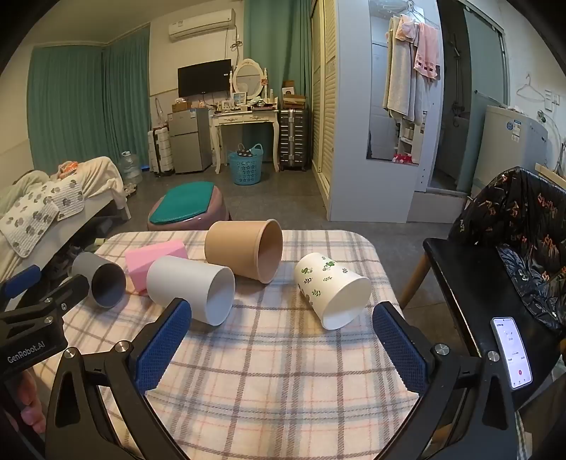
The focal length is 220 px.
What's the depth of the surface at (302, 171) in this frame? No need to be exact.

About 239 centimeters.

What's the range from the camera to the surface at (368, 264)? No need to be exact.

About 33 centimeters.

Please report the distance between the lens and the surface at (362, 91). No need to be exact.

About 96 centimeters.

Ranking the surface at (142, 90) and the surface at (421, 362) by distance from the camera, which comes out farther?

The surface at (142, 90).

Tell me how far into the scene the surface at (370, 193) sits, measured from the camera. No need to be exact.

About 132 centimeters.

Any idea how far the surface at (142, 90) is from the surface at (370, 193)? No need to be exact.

About 332 centimeters.

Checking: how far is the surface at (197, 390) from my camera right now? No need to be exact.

About 17 centimeters.

